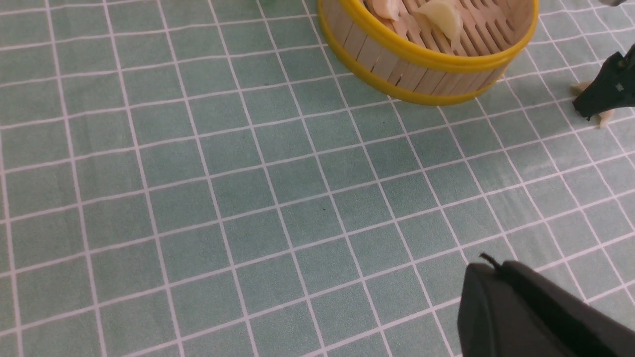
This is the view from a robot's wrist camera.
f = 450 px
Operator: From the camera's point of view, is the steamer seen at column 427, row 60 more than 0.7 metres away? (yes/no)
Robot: no
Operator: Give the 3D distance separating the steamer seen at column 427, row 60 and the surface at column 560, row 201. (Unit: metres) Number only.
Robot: 0.197
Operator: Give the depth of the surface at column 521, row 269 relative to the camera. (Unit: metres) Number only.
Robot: 0.107
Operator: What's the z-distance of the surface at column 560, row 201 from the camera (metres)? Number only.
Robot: 0.448
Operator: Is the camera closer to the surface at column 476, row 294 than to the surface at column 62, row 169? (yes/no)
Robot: yes
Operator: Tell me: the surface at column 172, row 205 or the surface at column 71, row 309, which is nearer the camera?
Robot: surface at column 71, row 309
